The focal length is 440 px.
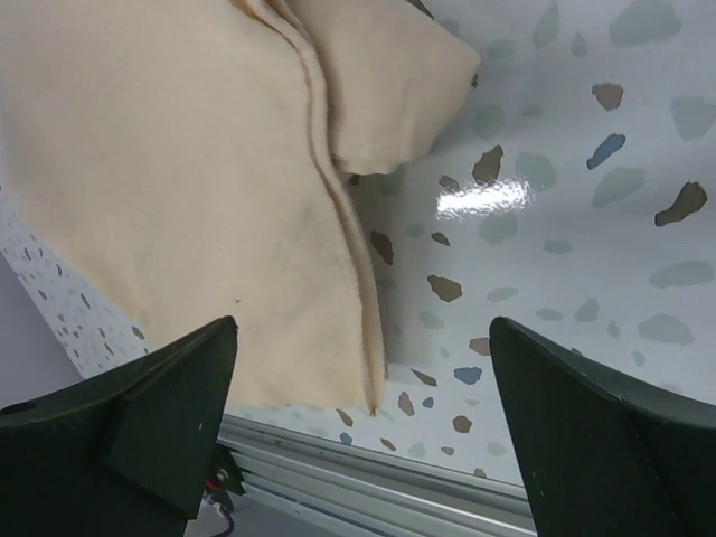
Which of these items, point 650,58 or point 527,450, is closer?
point 527,450

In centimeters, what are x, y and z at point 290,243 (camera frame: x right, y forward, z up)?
(-3.4, 19.6, 1.4)

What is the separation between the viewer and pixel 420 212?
0.221m

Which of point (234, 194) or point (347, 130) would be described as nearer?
point (347, 130)

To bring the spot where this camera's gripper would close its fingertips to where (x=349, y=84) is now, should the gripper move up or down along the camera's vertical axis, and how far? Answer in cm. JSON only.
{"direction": "up", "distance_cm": 8.1}

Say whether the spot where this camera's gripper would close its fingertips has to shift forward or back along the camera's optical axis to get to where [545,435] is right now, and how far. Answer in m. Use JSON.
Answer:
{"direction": "back", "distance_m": 0.045}

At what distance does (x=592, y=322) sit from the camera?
0.656 ft

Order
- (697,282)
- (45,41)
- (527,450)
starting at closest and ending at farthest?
(527,450), (697,282), (45,41)

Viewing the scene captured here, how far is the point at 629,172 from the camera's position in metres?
0.165

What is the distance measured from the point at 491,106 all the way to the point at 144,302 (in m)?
0.240

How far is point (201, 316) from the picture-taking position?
24.9cm

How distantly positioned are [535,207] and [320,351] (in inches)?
5.14

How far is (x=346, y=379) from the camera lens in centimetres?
24.7

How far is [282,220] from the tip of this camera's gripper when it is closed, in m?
0.068

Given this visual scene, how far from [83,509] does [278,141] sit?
13.3cm

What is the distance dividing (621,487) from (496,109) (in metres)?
0.149

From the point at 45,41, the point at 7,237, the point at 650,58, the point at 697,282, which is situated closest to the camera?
the point at 650,58

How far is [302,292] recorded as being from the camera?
0.706 ft

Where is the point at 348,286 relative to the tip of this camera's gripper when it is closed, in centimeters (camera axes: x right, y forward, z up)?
(-0.7, 5.7, 1.3)

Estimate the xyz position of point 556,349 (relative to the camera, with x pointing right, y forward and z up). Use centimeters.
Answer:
(4.8, 11.0, -1.9)

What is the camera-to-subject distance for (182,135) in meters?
0.201

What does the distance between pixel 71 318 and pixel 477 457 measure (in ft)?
1.803

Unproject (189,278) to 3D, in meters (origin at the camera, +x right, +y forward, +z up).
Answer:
(-0.099, 0.244, -0.001)

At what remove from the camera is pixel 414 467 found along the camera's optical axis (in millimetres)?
323

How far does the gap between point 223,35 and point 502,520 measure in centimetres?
32.5

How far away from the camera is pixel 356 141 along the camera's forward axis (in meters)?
0.152

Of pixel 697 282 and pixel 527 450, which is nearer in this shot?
pixel 527 450
